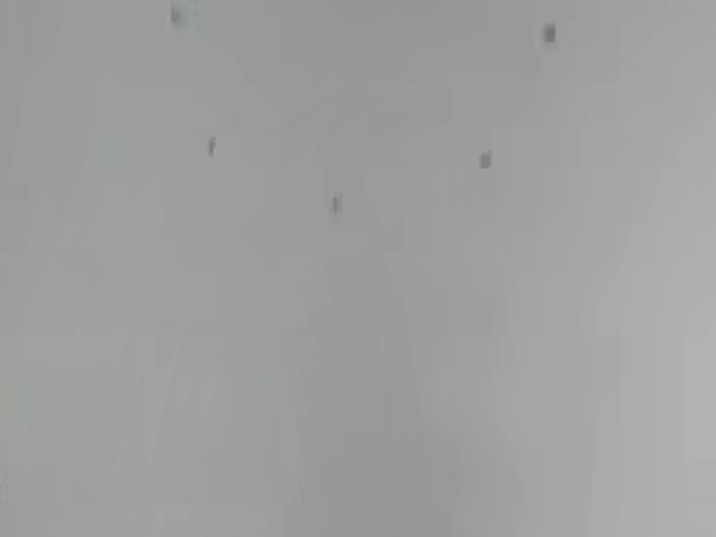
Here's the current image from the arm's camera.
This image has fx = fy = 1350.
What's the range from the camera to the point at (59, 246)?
322 millimeters
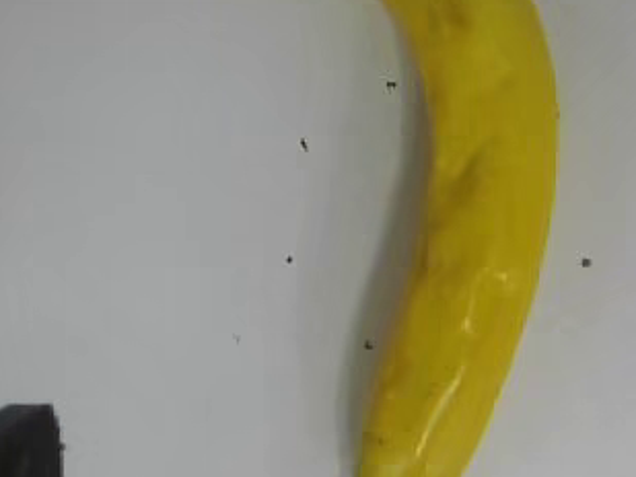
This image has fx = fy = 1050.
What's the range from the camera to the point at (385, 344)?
287 millimeters
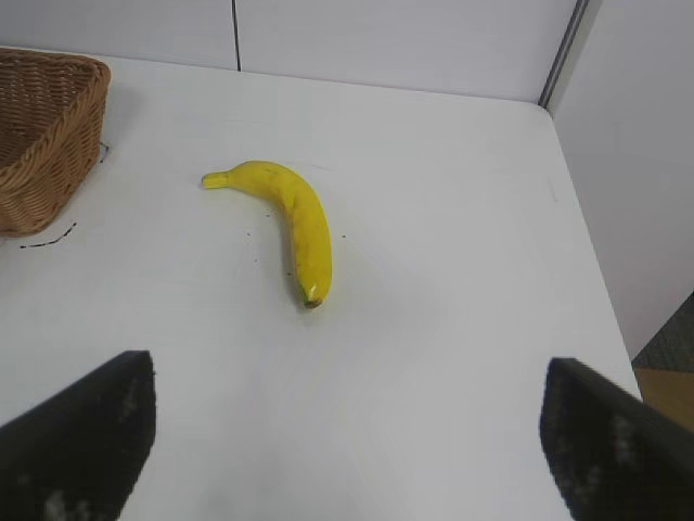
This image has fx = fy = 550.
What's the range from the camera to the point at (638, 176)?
667 millimeters
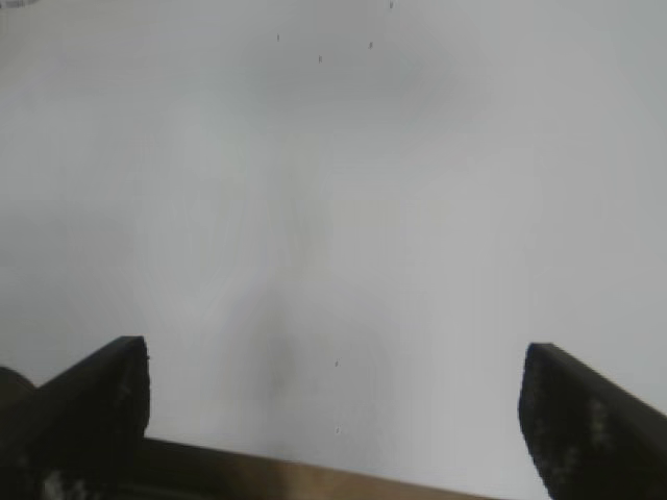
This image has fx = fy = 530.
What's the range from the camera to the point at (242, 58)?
348 millimeters
